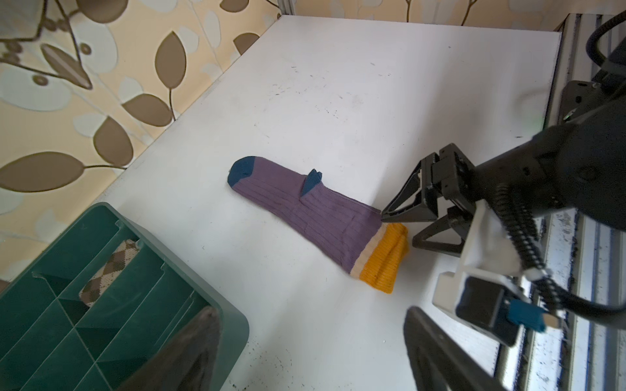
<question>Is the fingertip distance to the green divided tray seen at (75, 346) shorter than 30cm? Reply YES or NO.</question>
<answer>NO.</answer>
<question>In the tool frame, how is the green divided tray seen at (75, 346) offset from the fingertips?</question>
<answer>Left 29.0cm, then down 18.8cm, then forward 10.4cm.</answer>
